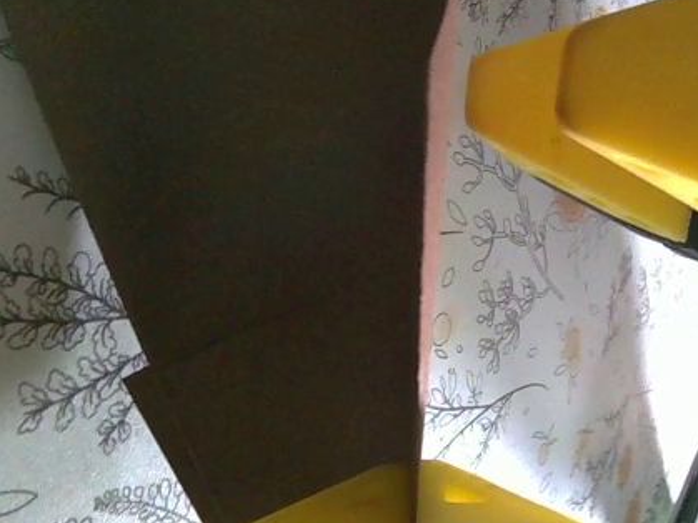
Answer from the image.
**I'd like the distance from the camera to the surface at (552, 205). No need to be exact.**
9 inches

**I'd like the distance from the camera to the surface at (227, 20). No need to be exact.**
4 inches

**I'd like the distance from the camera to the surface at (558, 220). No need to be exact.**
9 inches

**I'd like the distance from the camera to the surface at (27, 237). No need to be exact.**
4 inches

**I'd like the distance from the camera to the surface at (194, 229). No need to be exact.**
4 inches

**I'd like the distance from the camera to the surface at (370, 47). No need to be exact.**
4 inches

